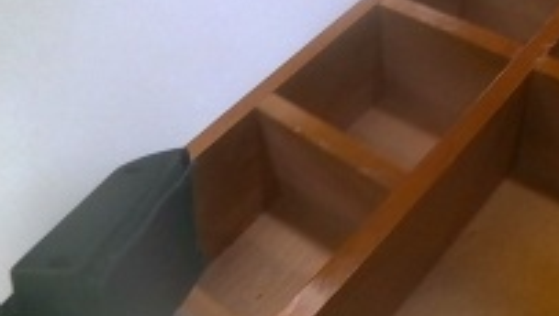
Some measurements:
what depth is point 103,155 at
Options: 266 millimeters | 445 millimeters | 746 millimeters | 158 millimeters
266 millimeters
distance from camera to point 95,50?
Options: 314 millimeters | 470 millimeters
314 millimeters
What's the range from the camera to point 433,163?
Options: 92 millimeters | 165 millimeters | 297 millimeters | 535 millimeters
165 millimeters
From this vantage point, how far off is the divider located at 422,215?
Options: 341 millimeters | 1434 millimeters | 700 millimeters | 167 millimeters
167 millimeters
What depth would a depth sensor at the camera report for point 475,256?
Options: 196 millimeters | 329 millimeters | 552 millimeters
196 millimeters
Any idea how far the divider located at 422,215 is from point 95,50?
Options: 210 millimeters | 29 millimeters | 57 millimeters | 109 millimeters
210 millimeters
How far does point 301,39 lie from the point of view of this shot?
Options: 291 millimeters | 553 millimeters
291 millimeters
